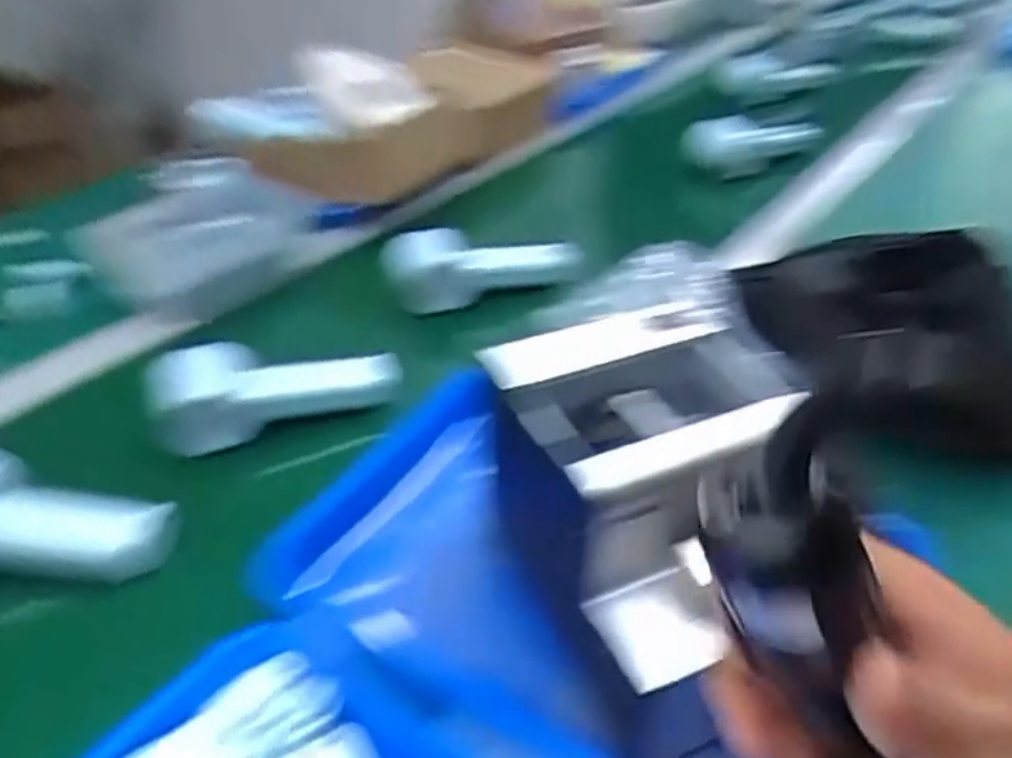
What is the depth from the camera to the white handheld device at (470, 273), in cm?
76.3
